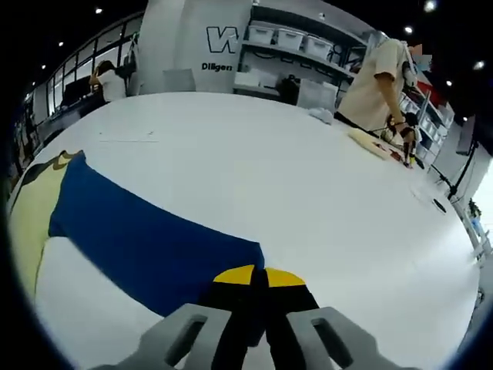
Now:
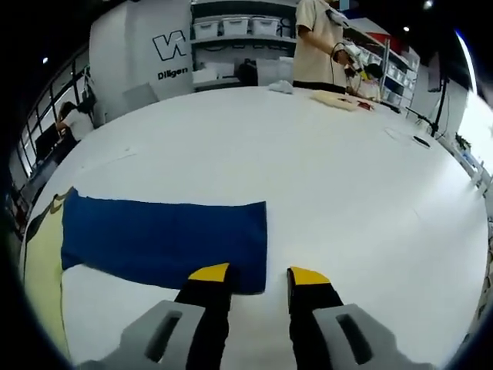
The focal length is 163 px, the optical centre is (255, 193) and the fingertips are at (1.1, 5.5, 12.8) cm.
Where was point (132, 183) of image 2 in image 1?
[143, 173]
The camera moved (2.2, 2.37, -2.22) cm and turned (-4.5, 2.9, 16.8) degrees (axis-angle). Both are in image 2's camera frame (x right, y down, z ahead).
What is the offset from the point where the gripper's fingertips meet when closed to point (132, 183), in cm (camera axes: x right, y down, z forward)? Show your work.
In image 1: (143, 173)
Lens distortion: too large to triangulate
Estimated depth ≈ 20.1 cm
Right of the camera ≈ -19.2 cm
Down from the camera ≈ -1.6 cm
From the fingertips = (right, down, depth) − fingertips = (-19.2, -1.6, 20.1) − (1.1, 5.5, 12.8) = (-20.3, -7.1, 7.3) cm
Between the fingers? no
